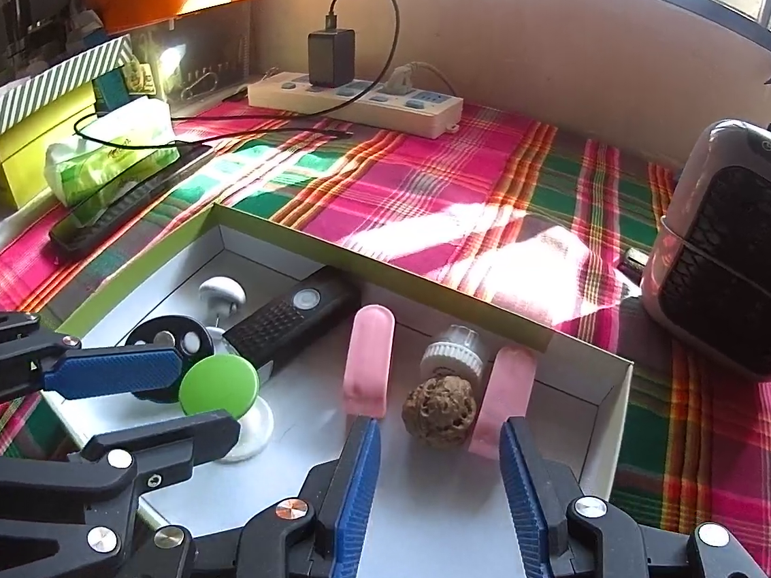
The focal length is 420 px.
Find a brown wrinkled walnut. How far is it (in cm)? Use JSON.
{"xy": [441, 403], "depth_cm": 15.2}
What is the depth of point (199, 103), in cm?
43.8
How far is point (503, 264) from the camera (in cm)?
25.2
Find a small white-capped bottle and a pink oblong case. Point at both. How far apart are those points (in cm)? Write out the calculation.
Small white-capped bottle: at (454, 352), depth ≈ 16.7 cm
Pink oblong case: at (369, 359), depth ≈ 16.6 cm
Difference in the image plane ≈ 3.4 cm
Depth difference = 16.7 − 16.6 = 0.1 cm
Distance = √(difference in the image plane² + depth difference²) = √(3.4² + 0.1²) = 3.4 cm
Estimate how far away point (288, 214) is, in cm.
26.7
